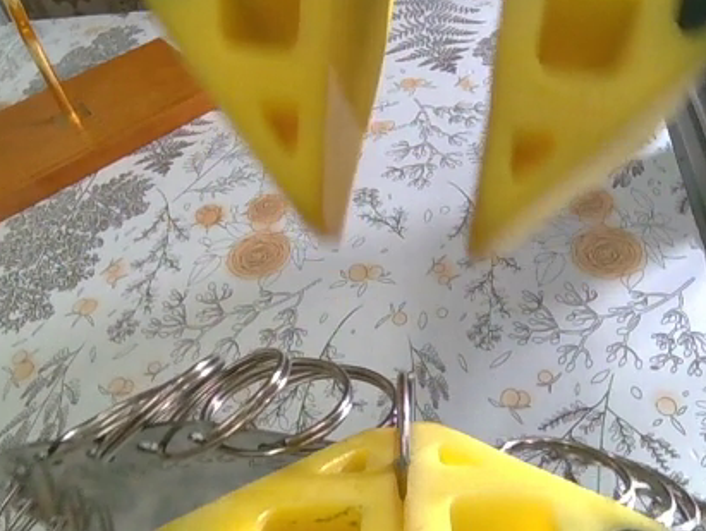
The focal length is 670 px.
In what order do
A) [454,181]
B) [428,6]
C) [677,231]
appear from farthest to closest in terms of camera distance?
[428,6]
[454,181]
[677,231]

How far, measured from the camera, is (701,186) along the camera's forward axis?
384mm

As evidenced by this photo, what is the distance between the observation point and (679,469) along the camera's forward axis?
0.278 meters

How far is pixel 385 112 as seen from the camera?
0.489 metres

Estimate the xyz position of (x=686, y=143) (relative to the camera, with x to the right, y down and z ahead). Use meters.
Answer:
(0.214, -0.078, 0.412)

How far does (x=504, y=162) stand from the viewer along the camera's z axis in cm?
7.9

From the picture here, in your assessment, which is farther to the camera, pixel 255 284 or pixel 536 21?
pixel 255 284

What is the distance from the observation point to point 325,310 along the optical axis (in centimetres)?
37.2

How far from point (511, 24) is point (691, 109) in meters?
0.423

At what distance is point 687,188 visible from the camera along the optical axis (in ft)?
1.262

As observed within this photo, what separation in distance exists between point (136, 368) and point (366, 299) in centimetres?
12.8

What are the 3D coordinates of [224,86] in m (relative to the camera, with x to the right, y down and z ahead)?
(-0.016, -0.023, 0.084)

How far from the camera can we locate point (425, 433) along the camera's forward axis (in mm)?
88

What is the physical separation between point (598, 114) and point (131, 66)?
560 millimetres

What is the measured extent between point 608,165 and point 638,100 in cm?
1.0

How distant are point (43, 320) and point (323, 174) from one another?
0.368m

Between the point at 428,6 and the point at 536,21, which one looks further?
the point at 428,6

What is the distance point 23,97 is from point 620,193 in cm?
50.9

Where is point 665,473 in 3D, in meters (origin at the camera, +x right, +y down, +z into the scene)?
(0.131, 0.087, 0.277)

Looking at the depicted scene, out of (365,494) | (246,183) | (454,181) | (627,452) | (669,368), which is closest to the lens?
(365,494)

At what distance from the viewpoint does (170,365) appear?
365mm

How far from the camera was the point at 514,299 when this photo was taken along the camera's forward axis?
353 millimetres

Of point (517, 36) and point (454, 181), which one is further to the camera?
point (454, 181)
